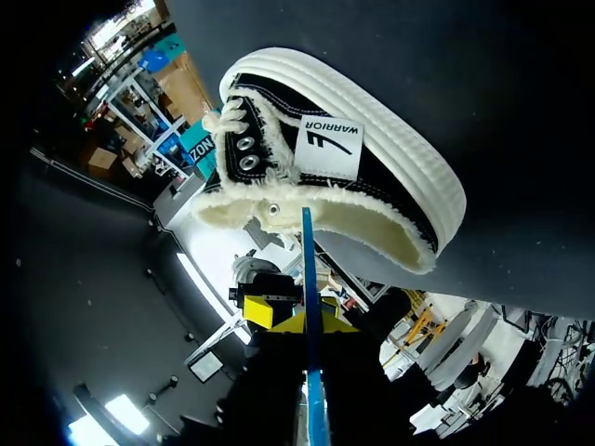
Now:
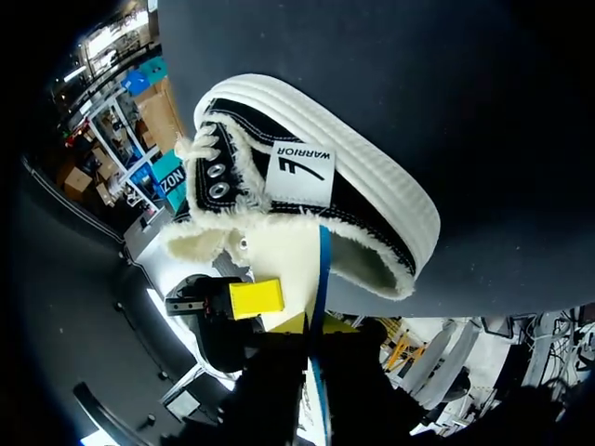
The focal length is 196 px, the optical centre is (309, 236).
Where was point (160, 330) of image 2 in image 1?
[189, 293]
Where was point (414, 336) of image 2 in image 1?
[436, 312]
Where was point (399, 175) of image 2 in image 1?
[427, 151]
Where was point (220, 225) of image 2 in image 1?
[251, 195]
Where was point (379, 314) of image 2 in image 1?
[403, 285]
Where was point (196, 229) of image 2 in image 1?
[226, 199]
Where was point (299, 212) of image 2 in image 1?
[327, 185]
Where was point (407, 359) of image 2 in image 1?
[427, 334]
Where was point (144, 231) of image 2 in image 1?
[174, 198]
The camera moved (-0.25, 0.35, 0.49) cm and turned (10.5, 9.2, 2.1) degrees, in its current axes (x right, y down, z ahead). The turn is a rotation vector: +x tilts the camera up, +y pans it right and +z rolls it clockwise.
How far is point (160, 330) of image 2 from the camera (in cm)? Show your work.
Same point in image 1: (189, 293)
Lens distortion: too large to triangulate
Estimated depth ~ 229.0 cm
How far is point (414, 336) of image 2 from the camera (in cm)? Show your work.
Same point in image 1: (436, 312)
Lens distortion: too large to triangulate
Estimated depth ~ 231.5 cm
